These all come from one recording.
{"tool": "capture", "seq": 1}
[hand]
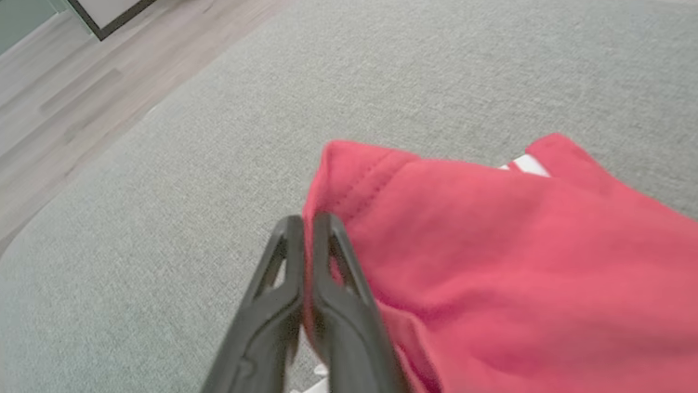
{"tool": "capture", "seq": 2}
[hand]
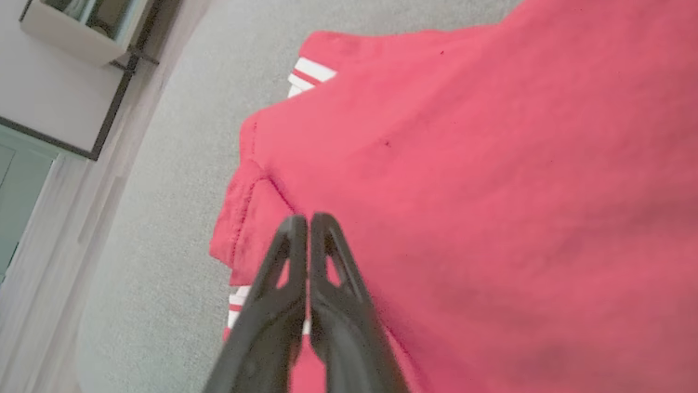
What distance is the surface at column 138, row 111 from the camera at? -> About 1756 millimeters.
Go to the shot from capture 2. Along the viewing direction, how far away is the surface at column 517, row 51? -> About 151 millimeters.
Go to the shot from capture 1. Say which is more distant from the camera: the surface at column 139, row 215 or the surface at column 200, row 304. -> The surface at column 139, row 215.
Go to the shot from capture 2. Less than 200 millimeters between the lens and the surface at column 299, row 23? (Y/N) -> N.
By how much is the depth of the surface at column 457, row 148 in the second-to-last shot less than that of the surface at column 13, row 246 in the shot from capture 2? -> 1976 millimeters.
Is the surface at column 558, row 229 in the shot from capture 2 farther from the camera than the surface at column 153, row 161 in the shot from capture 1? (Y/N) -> N.
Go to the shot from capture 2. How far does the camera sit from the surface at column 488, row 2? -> About 208 millimeters.
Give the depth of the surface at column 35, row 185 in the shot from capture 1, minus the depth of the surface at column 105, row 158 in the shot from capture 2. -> -642 millimeters.
